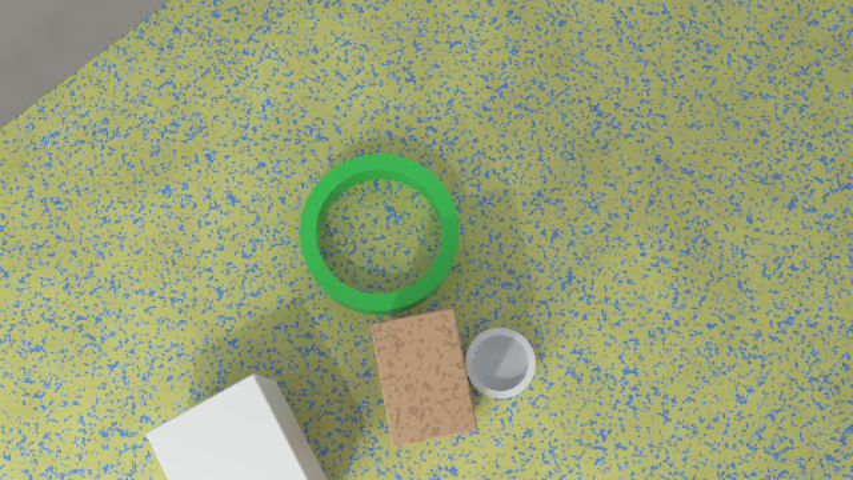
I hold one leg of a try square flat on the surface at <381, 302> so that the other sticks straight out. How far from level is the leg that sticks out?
90°
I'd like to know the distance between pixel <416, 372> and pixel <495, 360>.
13 centimetres
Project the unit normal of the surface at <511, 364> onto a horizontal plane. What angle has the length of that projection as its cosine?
90°
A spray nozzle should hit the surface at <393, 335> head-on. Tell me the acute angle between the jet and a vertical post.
0°
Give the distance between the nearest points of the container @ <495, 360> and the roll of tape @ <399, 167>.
4 centimetres
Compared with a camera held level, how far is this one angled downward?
79°
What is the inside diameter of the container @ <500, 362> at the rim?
3 centimetres
